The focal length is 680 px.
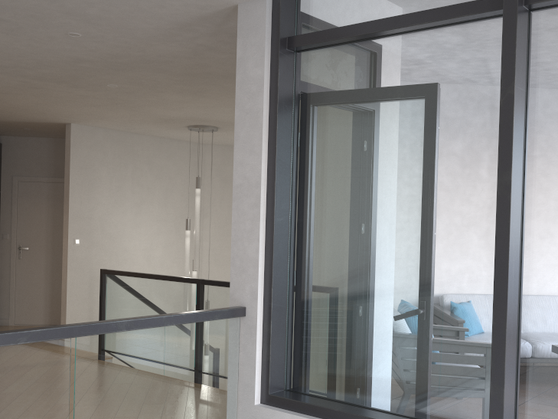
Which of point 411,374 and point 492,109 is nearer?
point 492,109

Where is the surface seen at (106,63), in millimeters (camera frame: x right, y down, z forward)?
(-1284, -1083, 5097)

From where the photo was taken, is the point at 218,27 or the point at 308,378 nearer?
the point at 308,378

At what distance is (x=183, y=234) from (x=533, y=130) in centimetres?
732

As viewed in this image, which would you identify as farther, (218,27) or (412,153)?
(218,27)

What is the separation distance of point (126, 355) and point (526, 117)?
1983mm

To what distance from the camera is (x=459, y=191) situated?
9.81ft

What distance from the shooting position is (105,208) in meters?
8.64

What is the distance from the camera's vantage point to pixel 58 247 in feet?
32.0

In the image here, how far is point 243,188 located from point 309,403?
3.77 feet

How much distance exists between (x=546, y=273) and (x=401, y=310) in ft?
2.27

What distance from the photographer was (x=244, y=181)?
3579mm

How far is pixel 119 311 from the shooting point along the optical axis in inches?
287

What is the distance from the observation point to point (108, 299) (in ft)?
24.3

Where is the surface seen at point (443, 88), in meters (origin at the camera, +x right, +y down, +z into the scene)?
(0.74, -0.54, 3.06)

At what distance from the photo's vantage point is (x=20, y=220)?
383 inches

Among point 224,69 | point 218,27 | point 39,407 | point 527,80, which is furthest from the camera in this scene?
point 224,69

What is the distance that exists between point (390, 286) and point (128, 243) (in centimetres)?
626

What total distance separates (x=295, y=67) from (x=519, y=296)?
1.65 metres

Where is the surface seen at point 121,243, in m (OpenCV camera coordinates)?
(-2.05, 0.44, 8.83)

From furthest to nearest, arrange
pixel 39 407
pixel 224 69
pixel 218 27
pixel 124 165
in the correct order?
1. pixel 124 165
2. pixel 224 69
3. pixel 218 27
4. pixel 39 407

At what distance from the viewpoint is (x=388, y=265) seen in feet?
10.5

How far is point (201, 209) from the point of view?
9.95 m
